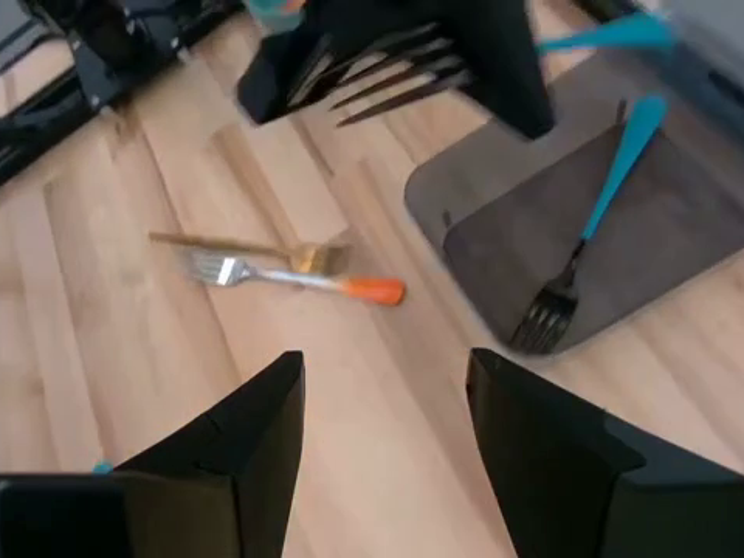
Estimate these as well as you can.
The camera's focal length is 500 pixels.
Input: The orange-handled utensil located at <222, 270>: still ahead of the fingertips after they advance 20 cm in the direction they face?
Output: yep
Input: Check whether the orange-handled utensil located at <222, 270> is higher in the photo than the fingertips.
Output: yep
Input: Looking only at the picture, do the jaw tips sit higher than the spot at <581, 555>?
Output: yep
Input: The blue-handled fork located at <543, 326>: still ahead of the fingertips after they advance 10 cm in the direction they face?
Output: yep
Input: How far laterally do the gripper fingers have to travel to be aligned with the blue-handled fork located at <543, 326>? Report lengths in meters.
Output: right by 0.117 m
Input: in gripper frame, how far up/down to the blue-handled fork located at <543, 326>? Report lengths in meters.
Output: down by 0.085 m
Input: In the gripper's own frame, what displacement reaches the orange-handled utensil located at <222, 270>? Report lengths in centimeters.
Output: left by 11.7 cm, then down by 8.7 cm, then forward by 31.1 cm
